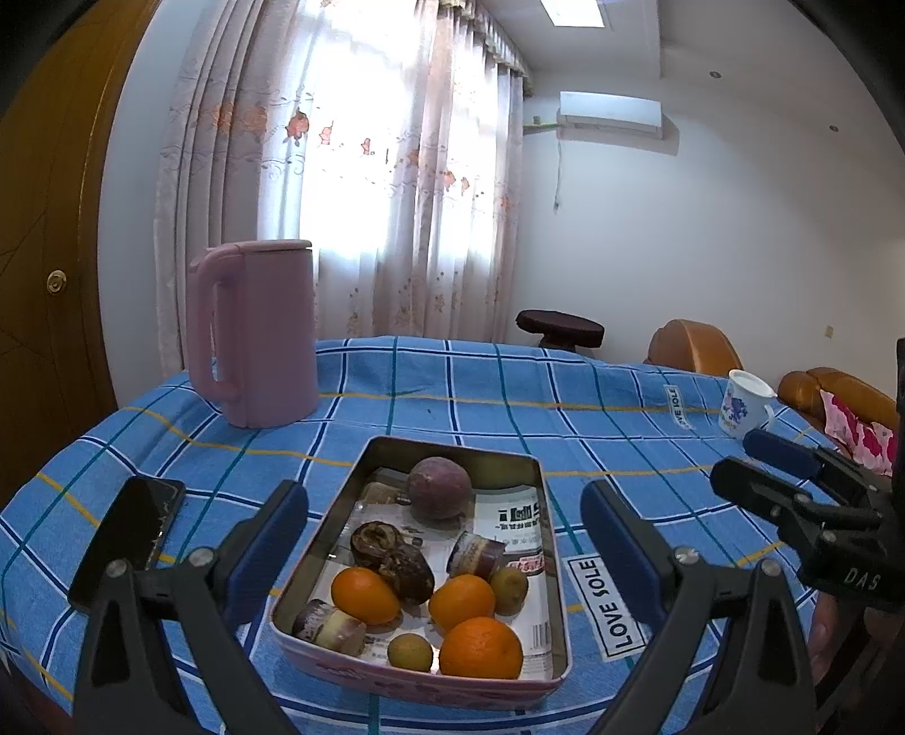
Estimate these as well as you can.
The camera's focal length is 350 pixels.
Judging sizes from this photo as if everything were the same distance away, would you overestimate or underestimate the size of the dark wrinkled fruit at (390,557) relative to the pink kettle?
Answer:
overestimate
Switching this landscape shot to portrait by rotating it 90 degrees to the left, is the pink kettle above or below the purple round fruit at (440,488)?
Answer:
below
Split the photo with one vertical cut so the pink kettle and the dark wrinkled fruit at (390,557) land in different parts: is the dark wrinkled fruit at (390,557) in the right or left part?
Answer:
right
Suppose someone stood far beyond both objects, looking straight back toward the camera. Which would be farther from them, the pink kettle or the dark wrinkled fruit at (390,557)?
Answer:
the dark wrinkled fruit
